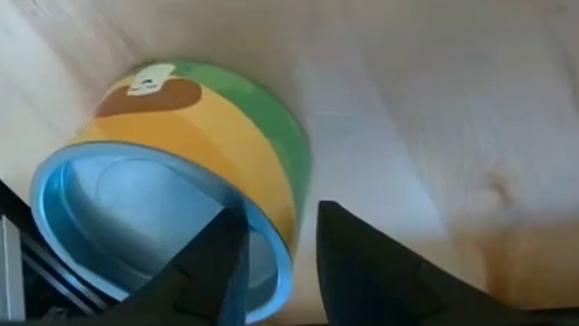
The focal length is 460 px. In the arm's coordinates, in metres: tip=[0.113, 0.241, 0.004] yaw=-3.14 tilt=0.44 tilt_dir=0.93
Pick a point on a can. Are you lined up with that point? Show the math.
Can: at (191, 165)
Where the gripper would land: (290, 218)
Error right in the picture ≈ -0.020 m
Error up in the picture ≈ 0.020 m
Picture right, in the arm's axes = (cos(yaw), sin(yaw)) = (cos(-3.14), sin(-3.14)) = (-1.000, -0.002)
Picture up, in the arm's axes = (-sin(yaw), cos(yaw)) = (0.002, -1.000)
Move = error right × picture right + error up × picture up = -0.020 × (-1.000, -0.002) + 0.020 × (0.002, -1.000) = (0.020, -0.020) m
Goal = tip + move = (0.113, 0.241) + (0.020, -0.020) = (0.133, 0.221) m
Length of the move = √(0.020² + (-0.020)²) = 0.028 m
Lined up (within 0.02 m)? 0.028 ≥ 0.02, so no
